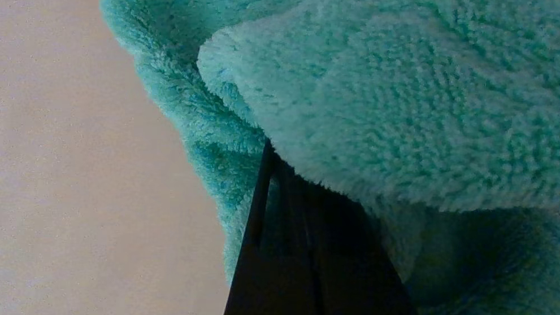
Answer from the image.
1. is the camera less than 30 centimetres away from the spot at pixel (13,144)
yes
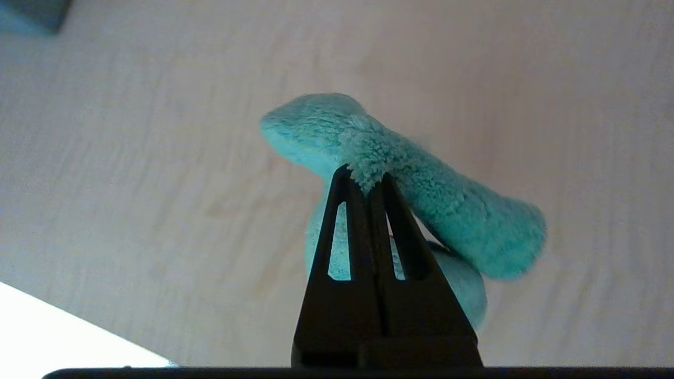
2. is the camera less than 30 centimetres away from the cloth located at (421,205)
yes
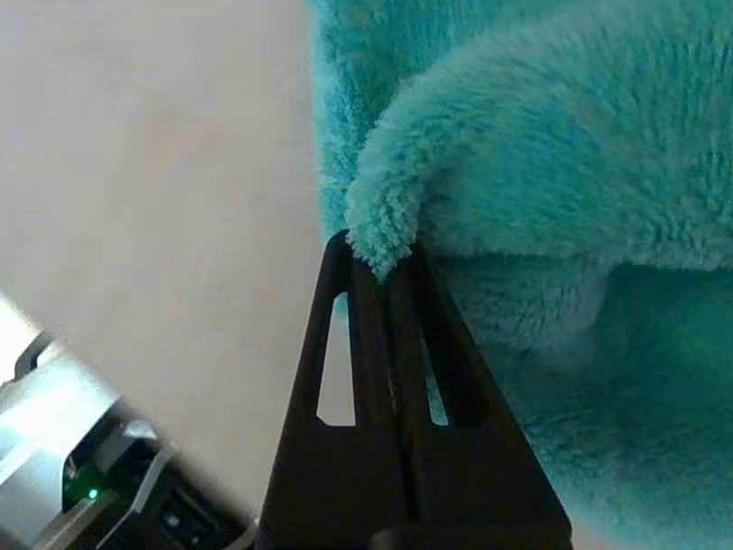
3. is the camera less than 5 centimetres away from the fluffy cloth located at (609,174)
no
